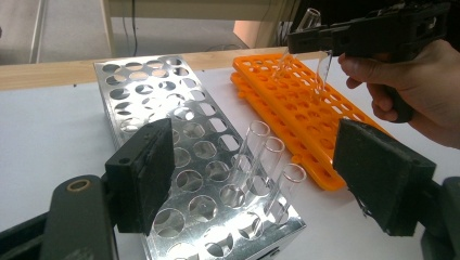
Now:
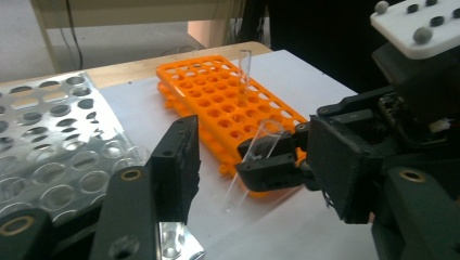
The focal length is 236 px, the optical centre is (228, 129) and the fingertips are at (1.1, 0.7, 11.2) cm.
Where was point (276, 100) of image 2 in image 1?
[347, 102]
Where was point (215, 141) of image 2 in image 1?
[289, 133]
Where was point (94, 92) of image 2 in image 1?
[191, 74]
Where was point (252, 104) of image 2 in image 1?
[324, 103]
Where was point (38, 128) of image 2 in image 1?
[153, 98]
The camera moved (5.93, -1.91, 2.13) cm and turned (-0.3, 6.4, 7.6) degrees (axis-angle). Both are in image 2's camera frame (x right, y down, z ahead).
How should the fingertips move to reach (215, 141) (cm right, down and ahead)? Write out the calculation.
Same point in image 1: (289, 133)
Lens distortion: small
Corrected for the turn = (289, 133) rotated by (0.3, -6.4, -7.6) degrees = (262, 125)
Shift in x = 262 - 215 = 47 px
Pixels from centre = 262 - 228 = 34 px
Depth = (focal length * move right - pixels from centre * move ahead) / shift = (236 * 5.93 - 34 * 2.13) / 47 = (1399.48 - 72.42) / 47 = 1327.06 / 47 = 28.2 cm
Right of the camera = (x - centre x) * depth / focal length = (215 - 228) * 28.2 / 236 = -1.6 cm
Down from the camera = (y - centre y) * depth / focal length = (141 - 129) * 28.2 / 236 = 1.4 cm
Offset = (right, down, depth) - fingertips = (-1.6, 1.4, 28.2) - (1.1, 0.7, 11.2) = (-2.7, 0.7, 17.0) cm
If I closed now, would that point be between the fingertips? no
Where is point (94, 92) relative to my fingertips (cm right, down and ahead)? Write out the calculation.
Same point in image 1: (191, 74)
Lens distortion: small
Corrected for the turn = (191, 74) rotated by (0.3, -6.4, -7.6) degrees = (156, 79)
Shift in x = 156 - 94 = 62 px
Pixels from centre = 156 - 228 = -72 px
Depth = (focal length * move right - pixels from centre * move ahead) / shift = (236 * 5.93 - (-72) * 2.13) / 62 = (1399.48 - (-153.36)) / 62 = 1552.84 / 62 = 25.0 cm
Right of the camera = (x - centre x) * depth / focal length = (94 - 228) * 25.0 / 236 = -14.2 cm
Down from the camera = (y - centre y) * depth / focal length = (92 - 129) * 25.0 / 236 = -3.9 cm
Offset = (right, down, depth) - fingertips = (-14.2, -3.9, 25.0) - (1.1, 0.7, 11.2) = (-15.3, -4.6, 13.8) cm
If I closed now, would that point be between the fingertips? no
